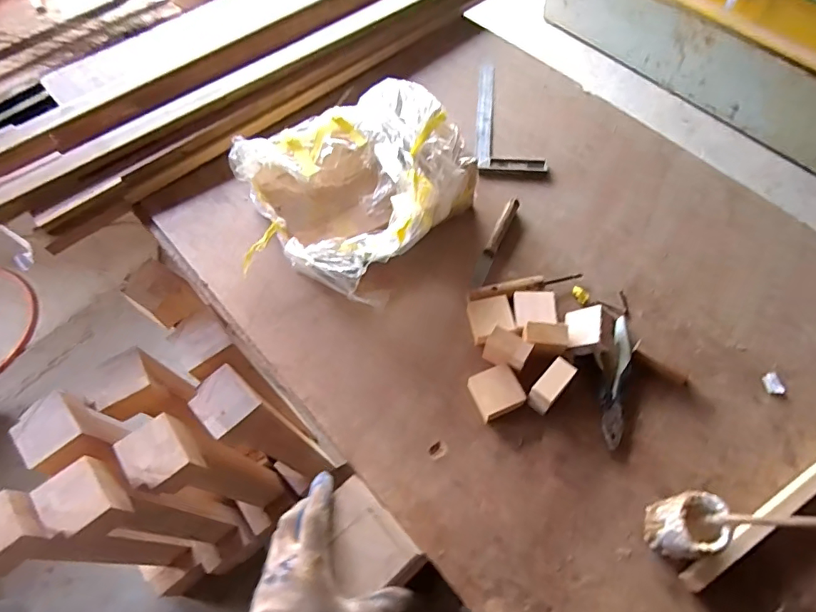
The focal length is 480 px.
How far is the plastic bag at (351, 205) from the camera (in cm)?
78.0
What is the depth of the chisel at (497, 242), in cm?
79.8
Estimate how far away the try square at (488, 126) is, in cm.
95.5
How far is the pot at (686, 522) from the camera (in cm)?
56.6
